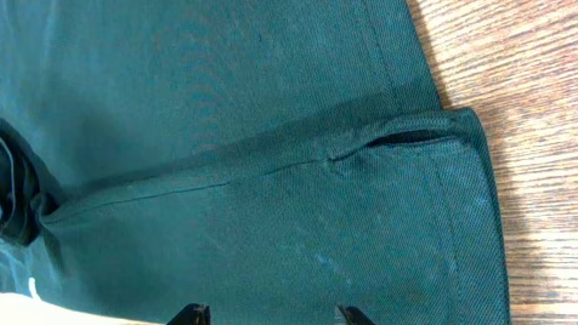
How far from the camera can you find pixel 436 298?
0.515ft

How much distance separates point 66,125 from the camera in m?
0.308

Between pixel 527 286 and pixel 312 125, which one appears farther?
pixel 312 125

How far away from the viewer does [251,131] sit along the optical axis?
0.653ft

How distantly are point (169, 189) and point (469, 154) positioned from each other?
0.573 ft

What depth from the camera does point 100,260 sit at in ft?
1.037

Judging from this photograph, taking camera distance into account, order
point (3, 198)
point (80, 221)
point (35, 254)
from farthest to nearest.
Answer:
1. point (35, 254)
2. point (3, 198)
3. point (80, 221)

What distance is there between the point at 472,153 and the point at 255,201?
107 mm

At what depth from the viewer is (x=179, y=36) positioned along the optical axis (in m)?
0.217

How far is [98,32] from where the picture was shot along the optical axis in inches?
10.23

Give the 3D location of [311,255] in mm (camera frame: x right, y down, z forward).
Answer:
(11, 45, 190)

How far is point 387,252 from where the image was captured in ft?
0.545

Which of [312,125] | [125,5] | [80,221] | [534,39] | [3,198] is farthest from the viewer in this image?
[3,198]

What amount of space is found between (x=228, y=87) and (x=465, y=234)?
5.07 inches

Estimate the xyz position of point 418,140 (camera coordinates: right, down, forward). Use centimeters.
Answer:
(4.8, -0.8, 15.0)

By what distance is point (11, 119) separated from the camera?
0.369m

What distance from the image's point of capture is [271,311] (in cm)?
21.1

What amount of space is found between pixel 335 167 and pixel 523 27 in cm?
8.3

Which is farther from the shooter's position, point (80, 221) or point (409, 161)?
point (80, 221)

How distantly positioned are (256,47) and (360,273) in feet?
0.377

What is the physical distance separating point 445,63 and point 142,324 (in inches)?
11.10

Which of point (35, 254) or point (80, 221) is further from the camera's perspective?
point (35, 254)

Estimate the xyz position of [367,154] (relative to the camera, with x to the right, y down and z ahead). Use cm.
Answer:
(3.2, -0.3, 16.3)
